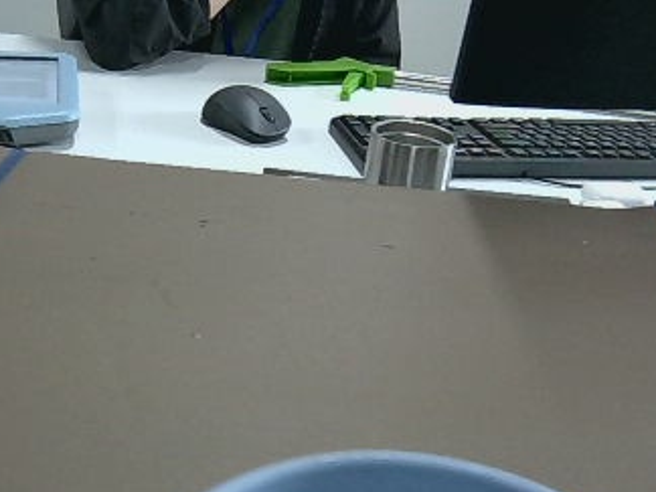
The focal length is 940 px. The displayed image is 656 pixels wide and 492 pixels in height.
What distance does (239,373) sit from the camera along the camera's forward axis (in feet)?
1.24

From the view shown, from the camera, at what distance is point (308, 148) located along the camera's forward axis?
3.104ft

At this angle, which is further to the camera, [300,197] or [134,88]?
[134,88]

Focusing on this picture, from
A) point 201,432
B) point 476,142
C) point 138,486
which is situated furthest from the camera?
point 476,142

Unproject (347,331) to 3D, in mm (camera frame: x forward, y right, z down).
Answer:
(419, 9, 38)

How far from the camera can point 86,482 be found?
1.007ft

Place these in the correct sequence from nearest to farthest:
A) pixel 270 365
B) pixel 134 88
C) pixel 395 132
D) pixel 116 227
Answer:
1. pixel 270 365
2. pixel 116 227
3. pixel 395 132
4. pixel 134 88

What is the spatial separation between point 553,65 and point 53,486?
47.0cm

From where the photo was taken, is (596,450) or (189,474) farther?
(596,450)

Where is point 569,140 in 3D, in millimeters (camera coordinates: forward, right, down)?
(999, 254, -110)

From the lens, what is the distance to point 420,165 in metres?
0.61

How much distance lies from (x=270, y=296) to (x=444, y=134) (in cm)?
24.3

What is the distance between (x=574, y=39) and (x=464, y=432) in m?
0.37

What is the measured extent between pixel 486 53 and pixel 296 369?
0.32 metres

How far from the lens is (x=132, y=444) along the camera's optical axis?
329 millimetres

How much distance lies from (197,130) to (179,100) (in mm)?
102

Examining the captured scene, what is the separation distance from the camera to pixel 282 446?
0.34 meters

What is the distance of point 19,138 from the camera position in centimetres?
84.3

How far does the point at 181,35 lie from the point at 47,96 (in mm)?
277

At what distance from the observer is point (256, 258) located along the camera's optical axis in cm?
47.7

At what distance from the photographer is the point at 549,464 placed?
34.7 centimetres

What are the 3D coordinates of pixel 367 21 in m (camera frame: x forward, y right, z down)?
(1.344, 0.055, -0.318)

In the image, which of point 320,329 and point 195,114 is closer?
point 320,329
